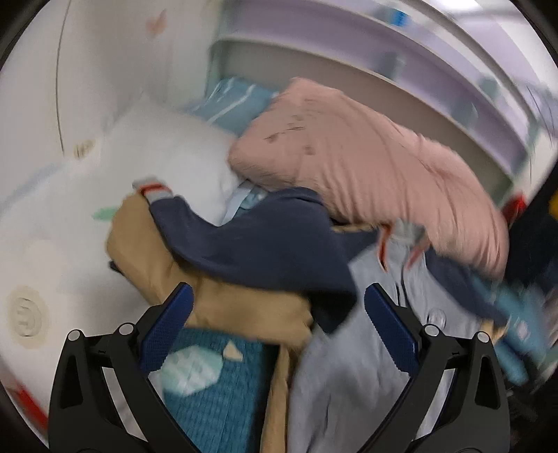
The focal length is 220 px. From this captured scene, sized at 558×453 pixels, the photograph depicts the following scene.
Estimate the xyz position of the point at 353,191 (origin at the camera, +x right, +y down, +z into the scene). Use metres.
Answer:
(0.149, -0.065, 0.402)

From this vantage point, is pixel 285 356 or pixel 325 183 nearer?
pixel 285 356

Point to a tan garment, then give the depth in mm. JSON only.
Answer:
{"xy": [146, 244], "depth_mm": 205}

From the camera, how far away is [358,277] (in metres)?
0.35

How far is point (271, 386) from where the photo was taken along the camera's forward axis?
205 mm

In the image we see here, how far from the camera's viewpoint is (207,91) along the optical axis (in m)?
0.78

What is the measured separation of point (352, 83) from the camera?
2.271 ft

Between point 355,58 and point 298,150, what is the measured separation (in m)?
0.65

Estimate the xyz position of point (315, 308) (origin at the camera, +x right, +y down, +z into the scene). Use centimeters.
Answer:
(4.4, 10.0, 23.4)

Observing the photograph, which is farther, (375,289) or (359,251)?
(359,251)

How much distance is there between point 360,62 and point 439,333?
3.099 ft

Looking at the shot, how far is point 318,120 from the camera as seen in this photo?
42.7cm

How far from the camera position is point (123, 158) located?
1.013ft

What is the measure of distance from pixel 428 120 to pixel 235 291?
1017mm

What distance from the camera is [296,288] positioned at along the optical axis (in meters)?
0.21

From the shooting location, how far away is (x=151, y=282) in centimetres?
19.5

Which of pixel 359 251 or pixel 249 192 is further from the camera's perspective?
pixel 249 192

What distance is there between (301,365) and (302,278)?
4.56 inches
